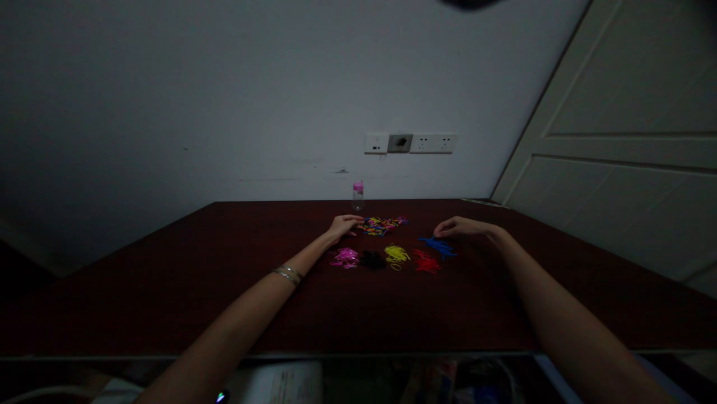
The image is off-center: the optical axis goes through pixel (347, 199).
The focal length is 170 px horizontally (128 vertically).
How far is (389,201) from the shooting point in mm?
768

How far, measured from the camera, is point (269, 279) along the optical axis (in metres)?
0.283

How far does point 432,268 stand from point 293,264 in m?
0.285

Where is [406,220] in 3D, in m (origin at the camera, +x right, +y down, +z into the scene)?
(0.187, 0.089, 0.549)

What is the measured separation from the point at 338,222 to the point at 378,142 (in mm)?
420

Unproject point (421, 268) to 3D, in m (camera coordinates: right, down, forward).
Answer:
(0.156, 0.190, 0.365)

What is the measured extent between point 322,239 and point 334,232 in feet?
0.130

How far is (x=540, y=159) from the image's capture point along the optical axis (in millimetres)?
586

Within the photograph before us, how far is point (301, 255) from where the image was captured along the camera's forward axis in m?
0.337

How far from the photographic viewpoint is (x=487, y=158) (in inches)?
26.35

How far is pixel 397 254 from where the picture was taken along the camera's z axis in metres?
0.399

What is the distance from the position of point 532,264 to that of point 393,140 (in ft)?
1.839

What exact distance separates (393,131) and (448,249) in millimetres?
523

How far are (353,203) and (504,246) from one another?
437 mm

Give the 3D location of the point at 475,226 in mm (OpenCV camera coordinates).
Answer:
(280, 77, 378)

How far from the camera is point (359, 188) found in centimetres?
60.0

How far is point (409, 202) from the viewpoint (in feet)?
2.526

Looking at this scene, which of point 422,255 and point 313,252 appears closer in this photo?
point 313,252

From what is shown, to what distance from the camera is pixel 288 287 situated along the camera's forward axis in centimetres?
28.6
